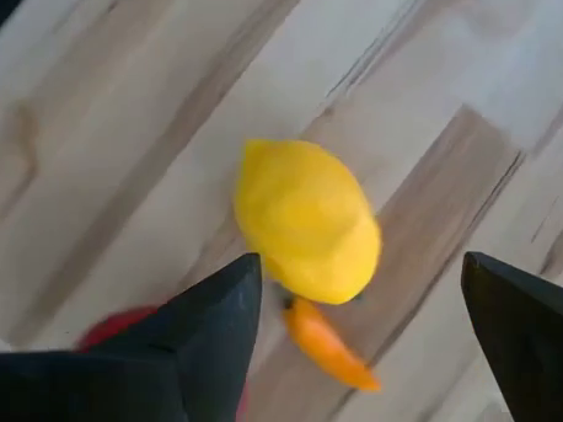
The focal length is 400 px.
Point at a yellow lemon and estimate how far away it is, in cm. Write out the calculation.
Location: (305, 219)
Endpoints: (307, 142), (307, 299)
Span in pixels = 299 - 142 = 157 px
Physical span ≈ 5.7 cm
Distance from the camera = focal length · physical span / span in pixels = 400 · 5.7 / 157 = 14.5 cm
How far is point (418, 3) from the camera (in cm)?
18.0
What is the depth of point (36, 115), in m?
0.173
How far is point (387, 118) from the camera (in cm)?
18.1
